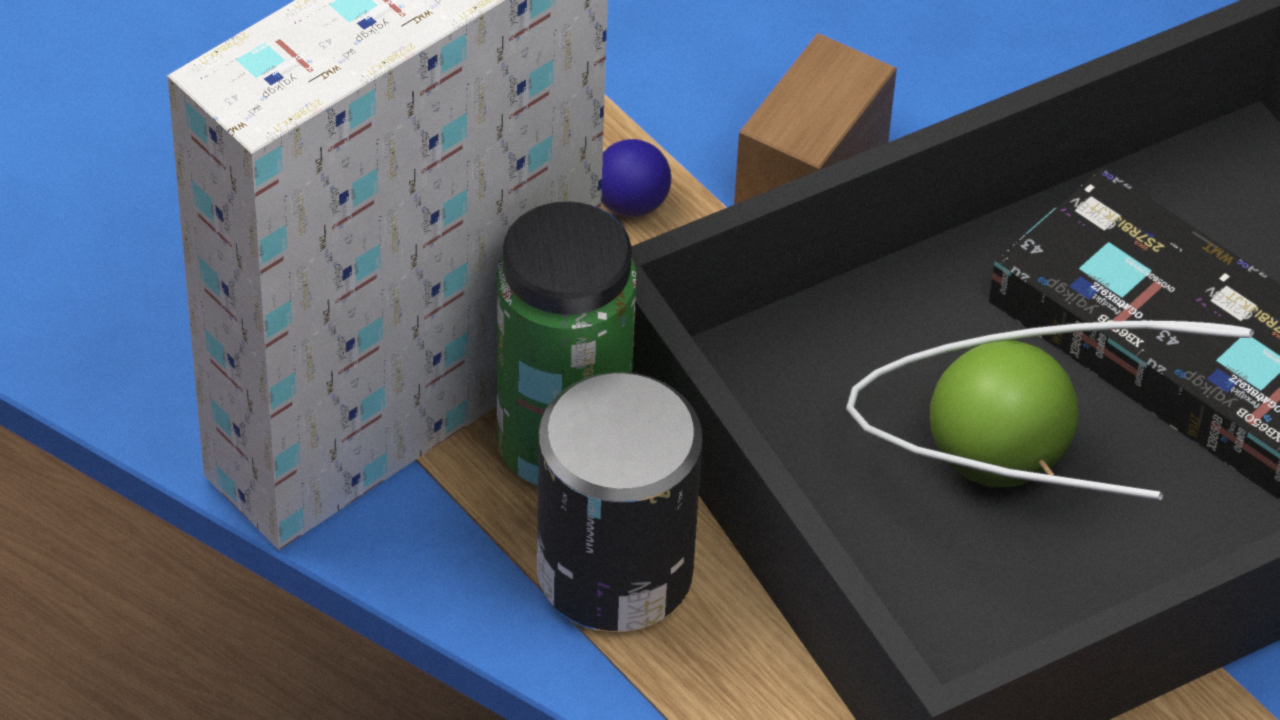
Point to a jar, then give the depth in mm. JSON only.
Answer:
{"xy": [558, 316], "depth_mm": 1826}

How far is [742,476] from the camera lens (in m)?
1.864

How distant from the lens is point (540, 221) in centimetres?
184.0

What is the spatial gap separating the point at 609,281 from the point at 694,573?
16.3 cm

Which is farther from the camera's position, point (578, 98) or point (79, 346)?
point (79, 346)

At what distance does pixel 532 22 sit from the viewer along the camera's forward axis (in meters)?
1.767

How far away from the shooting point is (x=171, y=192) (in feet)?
6.704

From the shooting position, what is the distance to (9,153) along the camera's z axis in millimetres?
2057

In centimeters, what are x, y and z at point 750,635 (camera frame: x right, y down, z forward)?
(5.2, 12.9, 187.7)

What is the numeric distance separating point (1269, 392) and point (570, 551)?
35.7 cm

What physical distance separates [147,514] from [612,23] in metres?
0.720

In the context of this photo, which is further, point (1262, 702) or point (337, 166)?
point (1262, 702)

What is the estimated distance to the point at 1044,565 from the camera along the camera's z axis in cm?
190.4

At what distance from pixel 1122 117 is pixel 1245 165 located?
7.6 cm

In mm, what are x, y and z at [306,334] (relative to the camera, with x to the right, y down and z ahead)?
(-150, -11, 1798)

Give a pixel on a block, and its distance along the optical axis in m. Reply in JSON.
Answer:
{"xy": [815, 117], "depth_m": 2.003}

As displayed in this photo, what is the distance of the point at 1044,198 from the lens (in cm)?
205.1

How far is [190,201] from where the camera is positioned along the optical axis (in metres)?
1.760

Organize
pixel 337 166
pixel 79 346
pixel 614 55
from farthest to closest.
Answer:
pixel 614 55 > pixel 79 346 > pixel 337 166
